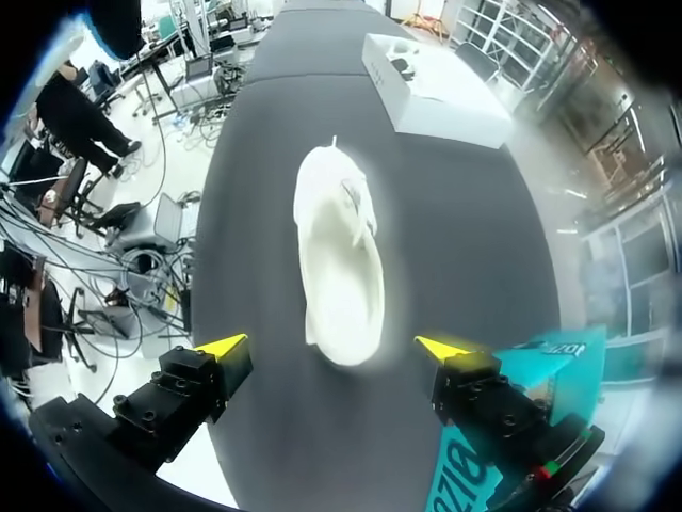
estimated width of the shoe = 0.075 m
more distant of the shoe / the white shoebox = The white shoebox
3D distance between the shoe at (341, 256) and the white shoebox at (437, 96) = 0.346 m
